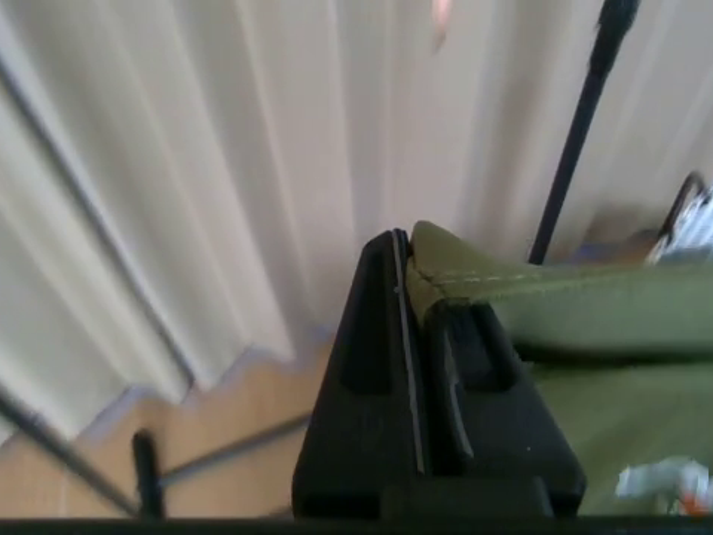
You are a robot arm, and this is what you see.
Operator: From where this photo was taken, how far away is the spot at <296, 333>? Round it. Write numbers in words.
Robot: One hundred eight centimetres
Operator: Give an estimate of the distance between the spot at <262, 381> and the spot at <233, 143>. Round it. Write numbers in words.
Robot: Sixty centimetres
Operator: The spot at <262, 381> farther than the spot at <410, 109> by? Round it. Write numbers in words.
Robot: Thirty centimetres
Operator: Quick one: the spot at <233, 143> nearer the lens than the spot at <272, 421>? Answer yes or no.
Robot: Yes
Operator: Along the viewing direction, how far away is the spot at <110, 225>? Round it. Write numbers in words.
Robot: Seventy-two centimetres
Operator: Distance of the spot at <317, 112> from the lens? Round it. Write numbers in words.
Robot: Seventy-three centimetres
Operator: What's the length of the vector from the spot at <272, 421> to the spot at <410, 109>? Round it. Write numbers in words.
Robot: Seventy centimetres
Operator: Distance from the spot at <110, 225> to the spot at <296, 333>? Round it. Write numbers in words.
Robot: Forty-eight centimetres
